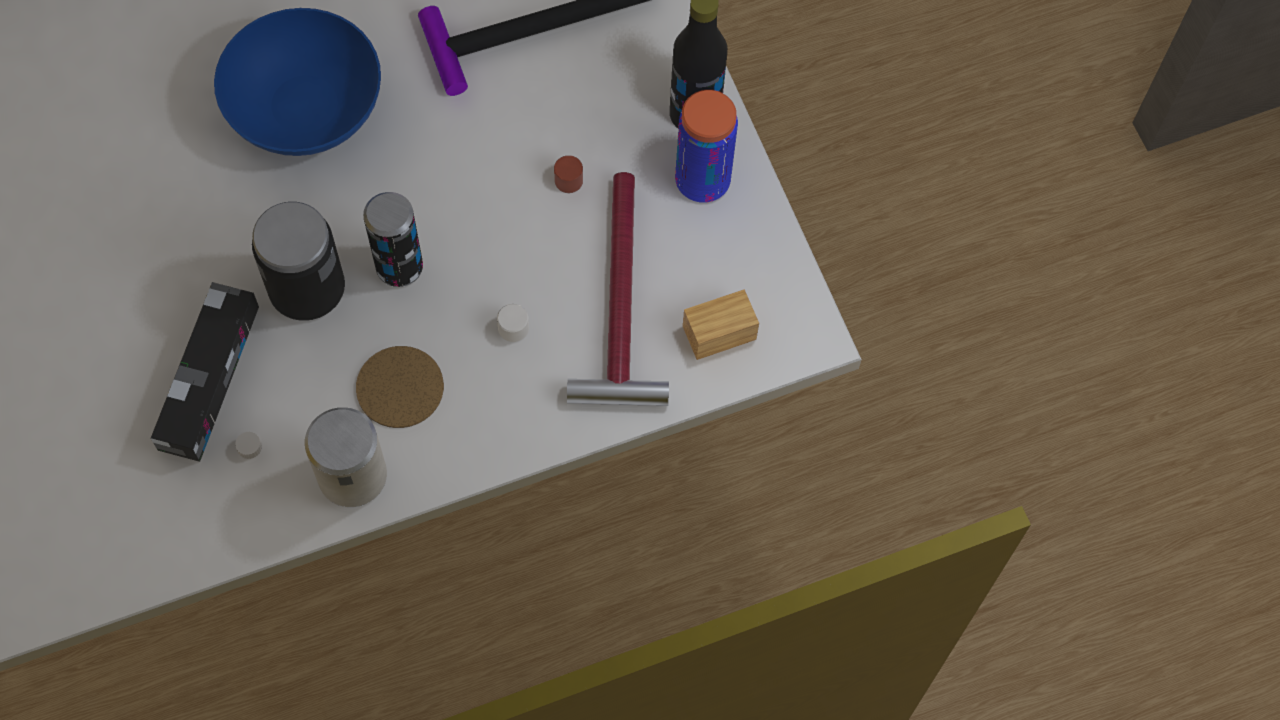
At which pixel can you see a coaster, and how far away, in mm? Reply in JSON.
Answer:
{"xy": [399, 386], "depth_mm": 2179}

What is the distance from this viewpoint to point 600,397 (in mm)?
2159

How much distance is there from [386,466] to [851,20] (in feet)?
5.221

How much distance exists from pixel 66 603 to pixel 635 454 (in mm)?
1193

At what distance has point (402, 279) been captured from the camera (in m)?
2.209

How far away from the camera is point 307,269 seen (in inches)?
82.93

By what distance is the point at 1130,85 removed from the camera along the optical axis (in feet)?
11.117

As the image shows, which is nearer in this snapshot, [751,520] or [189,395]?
[189,395]

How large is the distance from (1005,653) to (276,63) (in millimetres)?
1418

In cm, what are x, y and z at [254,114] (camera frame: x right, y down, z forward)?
(-44.3, -28.2, 230.0)

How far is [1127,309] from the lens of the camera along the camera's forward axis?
10.580 feet

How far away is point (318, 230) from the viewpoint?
210.7cm

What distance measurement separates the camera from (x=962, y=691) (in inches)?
117.13

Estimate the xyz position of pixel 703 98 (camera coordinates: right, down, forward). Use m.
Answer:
(0.068, -0.282, 2.155)

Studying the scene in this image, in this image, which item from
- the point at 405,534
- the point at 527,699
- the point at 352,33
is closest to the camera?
the point at 527,699

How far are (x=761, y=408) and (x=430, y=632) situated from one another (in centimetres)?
62.3

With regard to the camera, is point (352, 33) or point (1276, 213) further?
point (1276, 213)

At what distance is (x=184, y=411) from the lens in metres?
2.125
